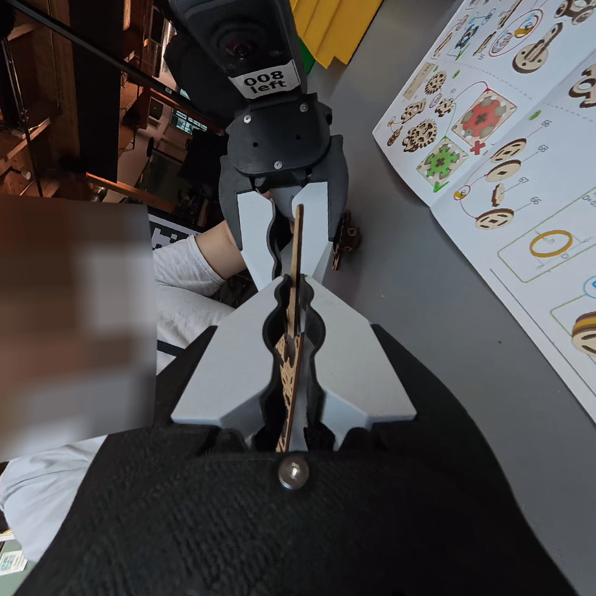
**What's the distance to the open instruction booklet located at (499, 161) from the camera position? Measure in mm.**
The open instruction booklet located at (499, 161) sits about 144mm away.

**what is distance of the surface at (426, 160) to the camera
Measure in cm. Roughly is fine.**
Roughly 18cm.

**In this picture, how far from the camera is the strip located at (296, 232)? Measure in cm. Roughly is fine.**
Maybe 14cm.

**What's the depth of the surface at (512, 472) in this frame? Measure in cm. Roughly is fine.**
Approximately 11cm.

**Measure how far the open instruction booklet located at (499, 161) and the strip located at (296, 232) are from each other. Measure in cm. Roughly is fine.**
Roughly 12cm in a straight line.

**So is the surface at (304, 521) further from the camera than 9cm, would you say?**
No.

